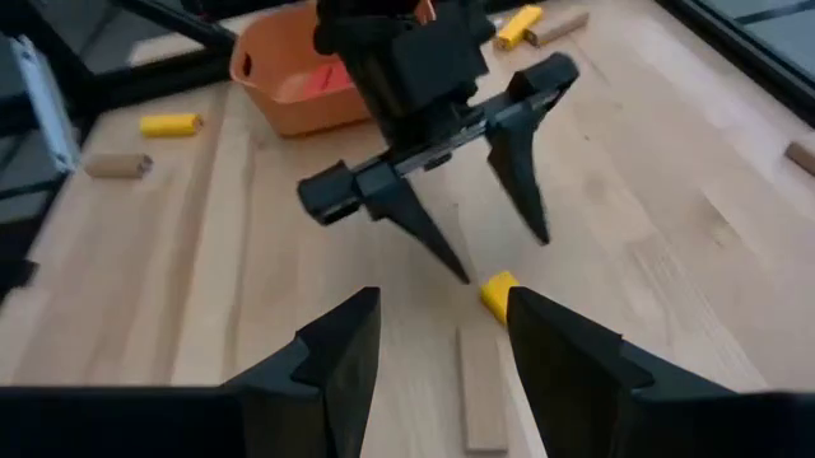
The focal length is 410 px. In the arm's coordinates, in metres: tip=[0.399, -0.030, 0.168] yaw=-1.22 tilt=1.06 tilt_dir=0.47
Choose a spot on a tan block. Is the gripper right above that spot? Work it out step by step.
Tan block: pixel (481, 406)
Spot straight below the gripper: (488, 445)
Error right in the image ~ -0.001 m
Error up in the image ~ 0.020 m
Image right, in the arm's axes = (cos(yaw), sin(yaw)) = (cos(-1.22), sin(-1.22)) = (0.344, -0.939)
Image up, in the arm's axes = (-sin(yaw), cos(yaw)) = (0.939, 0.344)
Move = error right * image right + error up * image up = -0.001 * (0.344, -0.939) + 0.020 * (0.939, 0.344) = (0.018, 0.008) m
Goal = tip + move = (0.399, -0.030) + (0.018, 0.008) = (0.417, -0.022) m
Length of the move = sqrt(0.018**2 + 0.008**2) = 0.01970 m
Lined up (within 0.02 m)? 0.01970 < 0.02, so yes
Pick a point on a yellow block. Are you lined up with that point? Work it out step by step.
Yellow block: pixel (498, 290)
Spot straight below the gripper: (488, 445)
Error right in the image ~ 0.018 m
Error up in the image ~ 0.093 m
Image right, in the arm's axes = (cos(yaw), sin(yaw)) = (cos(-1.22), sin(-1.22)) = (0.344, -0.939)
Image up, in the arm's axes = (-sin(yaw), cos(yaw)) = (0.939, 0.344)
Move = error right * image right + error up * image up = 0.018 * (0.344, -0.939) + 0.093 * (0.939, 0.344) = (0.094, 0.015) m
Goal = tip + move = (0.399, -0.030) + (0.094, 0.015) = (0.493, -0.015) m
Length of the move = sqrt(0.094**2 + 0.015**2) = 0.095 m
Lined up (within 0.02 m)? 0.095 >= 0.02, so no
